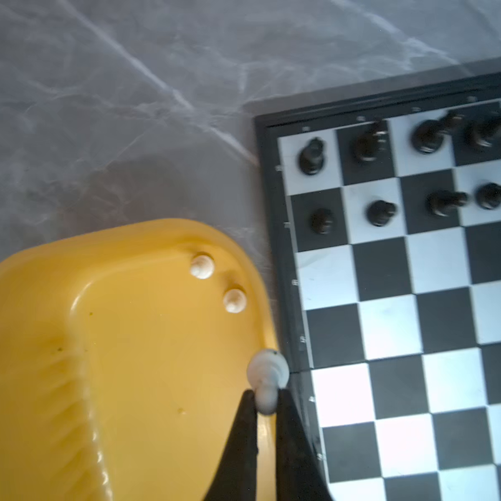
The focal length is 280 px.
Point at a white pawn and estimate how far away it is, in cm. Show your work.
Position in the image: (267, 373)
Opposite edges: (250, 387), (289, 375)
Apparent size = sqrt((289 - 250)^2 + (387 - 375)^2) = 41 px
Actual size: about 1.5 cm
Depth = focal length * actual size / apparent size = 280 * 1.5 / 41 = 10.2 cm
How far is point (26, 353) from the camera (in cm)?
17.4
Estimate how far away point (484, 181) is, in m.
0.178
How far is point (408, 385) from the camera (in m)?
0.181
